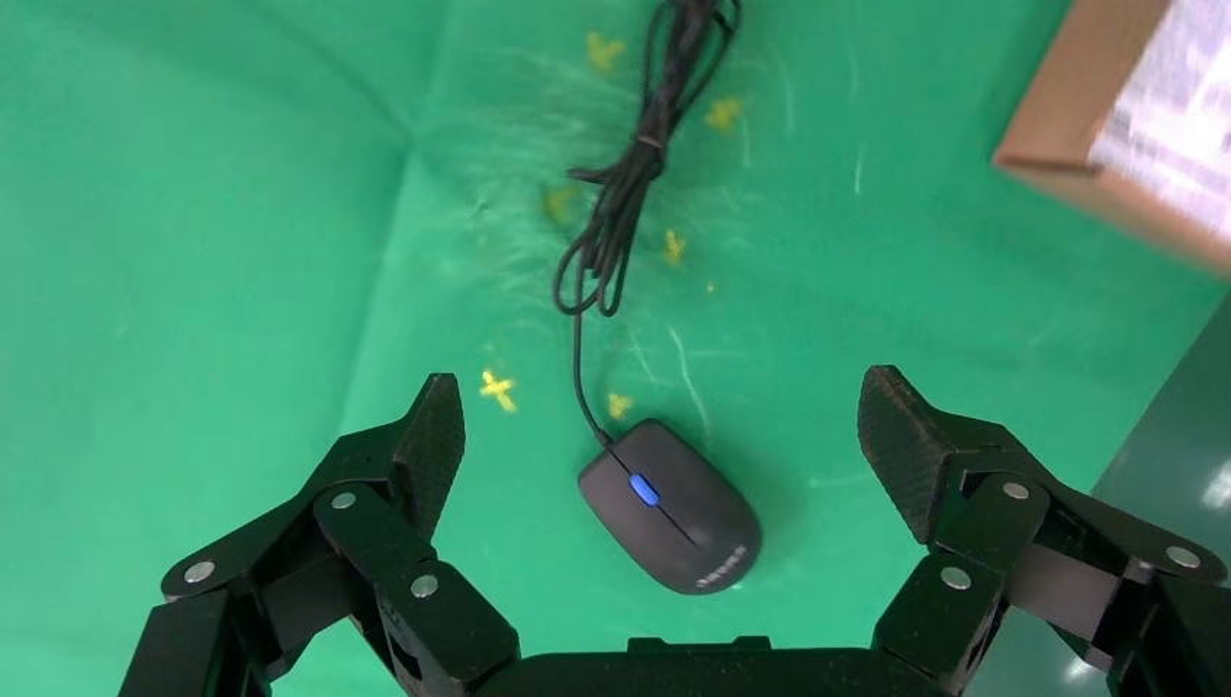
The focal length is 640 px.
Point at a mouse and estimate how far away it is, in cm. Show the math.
Location: (677, 516)
Edge pixels: (631, 555), (716, 470)
Span in pixels = sqrt((716 - 631)^2 + (555 - 470)^2) = 120 px
Actual span: about 6.0 cm
Distance from the camera = focal length * actual span / span in pixels = 640 * 6.0 / 120 = 32.0 cm
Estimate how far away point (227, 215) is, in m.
0.224
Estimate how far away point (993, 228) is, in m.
0.302
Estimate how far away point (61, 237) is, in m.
0.215
